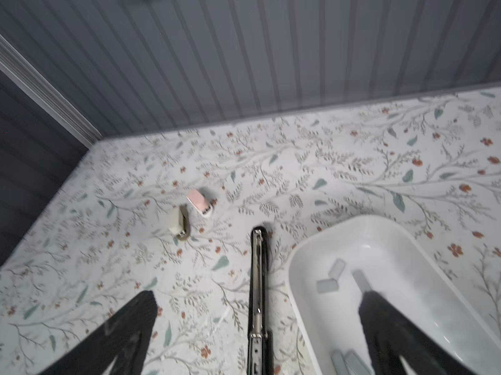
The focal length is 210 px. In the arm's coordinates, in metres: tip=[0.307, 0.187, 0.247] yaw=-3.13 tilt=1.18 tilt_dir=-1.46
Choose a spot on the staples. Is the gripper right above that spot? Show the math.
Staples: pixel (328, 285)
Spot straight below the gripper: (302, 346)
Gap right in the image ~ 0.047 m
Gap up in the image ~ 0.063 m
Image right, in the arm's axes = (cos(yaw), sin(yaw)) = (cos(-3.13), sin(-3.13)) = (-1.000, -0.012)
Image up, in the arm's axes = (-sin(yaw), cos(yaw)) = (0.012, -1.000)
Move = gap right * image right + gap up * image up = 0.047 * (-1.000, -0.012) + 0.063 * (0.012, -1.000) = (-0.046, -0.064) m
Target = tip + move = (0.307, 0.187) + (-0.046, -0.064) = (0.261, 0.123) m
Length of the move = sqrt((-0.046)**2 + (-0.064)**2) = 0.079 m
Lined up (within 0.02 m)? 0.079 >= 0.02, so no
